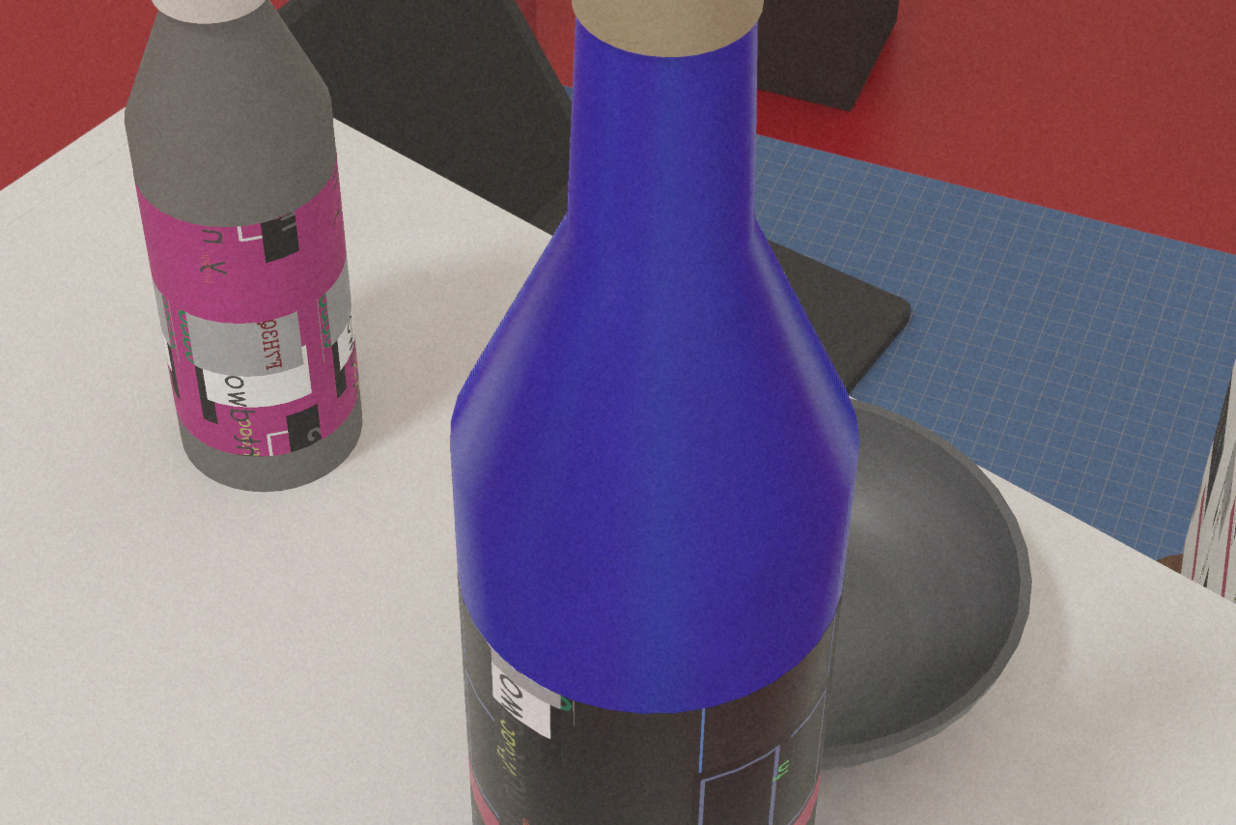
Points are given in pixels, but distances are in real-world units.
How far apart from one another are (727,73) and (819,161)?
1048 mm

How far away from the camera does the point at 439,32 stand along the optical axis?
4.258 ft

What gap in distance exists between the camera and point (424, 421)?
2.289ft

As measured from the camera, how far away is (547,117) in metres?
1.349

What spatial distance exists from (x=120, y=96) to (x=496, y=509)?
214.9cm

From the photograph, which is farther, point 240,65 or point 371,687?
point 371,687

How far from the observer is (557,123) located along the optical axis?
53.34 inches

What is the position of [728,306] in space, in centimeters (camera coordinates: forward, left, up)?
(39.7, -1.9, 1.8)

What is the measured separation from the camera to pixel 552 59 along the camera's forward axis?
2532 mm

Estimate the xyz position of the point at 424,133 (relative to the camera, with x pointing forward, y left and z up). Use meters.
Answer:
(1.286, 0.105, 0.151)

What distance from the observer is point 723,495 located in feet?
1.340

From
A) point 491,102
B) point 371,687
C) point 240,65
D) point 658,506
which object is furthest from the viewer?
point 491,102

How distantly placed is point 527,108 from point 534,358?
3.102ft

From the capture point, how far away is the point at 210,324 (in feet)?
2.071

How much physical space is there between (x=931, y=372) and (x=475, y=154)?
0.278 m

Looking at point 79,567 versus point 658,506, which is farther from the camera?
point 79,567

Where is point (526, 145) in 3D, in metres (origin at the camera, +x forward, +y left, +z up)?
(1.337, 0.052, 0.151)

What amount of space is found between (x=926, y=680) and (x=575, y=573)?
231 millimetres

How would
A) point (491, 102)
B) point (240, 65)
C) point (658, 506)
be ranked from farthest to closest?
point (491, 102) → point (240, 65) → point (658, 506)

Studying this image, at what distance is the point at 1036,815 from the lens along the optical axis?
0.603 m

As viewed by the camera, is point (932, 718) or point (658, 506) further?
point (932, 718)

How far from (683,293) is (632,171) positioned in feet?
0.086

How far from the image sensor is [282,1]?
2599mm
